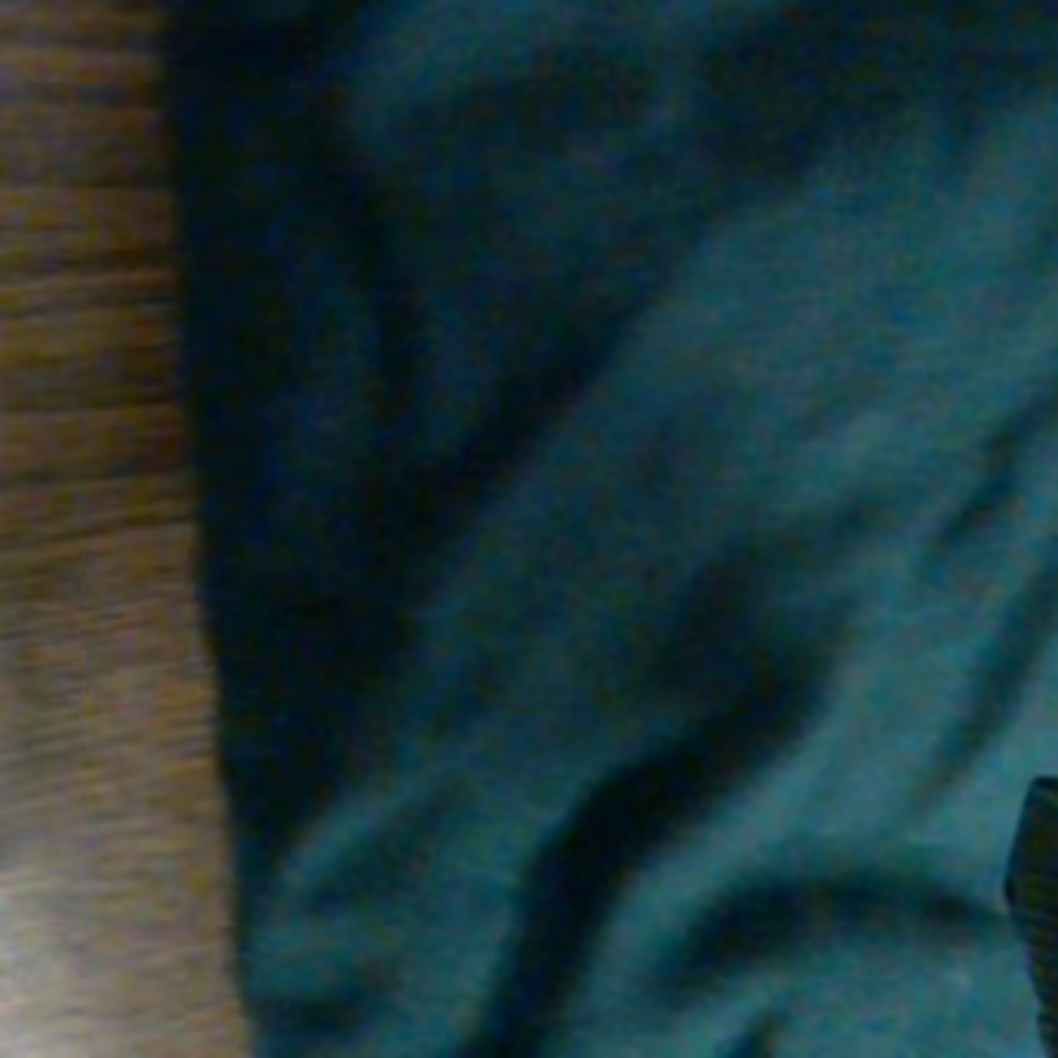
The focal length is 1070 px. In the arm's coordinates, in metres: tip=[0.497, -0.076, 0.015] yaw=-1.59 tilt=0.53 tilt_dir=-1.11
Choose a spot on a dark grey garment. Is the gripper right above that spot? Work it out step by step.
Dark grey garment: at (871, 271)
Where the gripper would land: (381, 719)
Gap right in the image ~ 0.070 m
Gap up in the image ~ 0.048 m
Image right, in the arm's axes = (cos(yaw), sin(yaw)) = (cos(-1.59), sin(-1.59)) = (-0.019, -1.000)
Image up, in the arm's axes = (-sin(yaw), cos(yaw)) = (1.000, -0.019)
Move = gap right * image right + gap up * image up = 0.070 * (-0.019, -1.000) + 0.048 * (1.000, -0.019) = (0.047, -0.071) m
Goal = tip + move = (0.497, -0.076) + (0.047, -0.071) = (0.544, -0.147) m
Length of the move = sqrt(0.047**2 + (-0.071)**2) = 0.085 m
Lined up (within 0.02 m)? 0.085 >= 0.02, so no
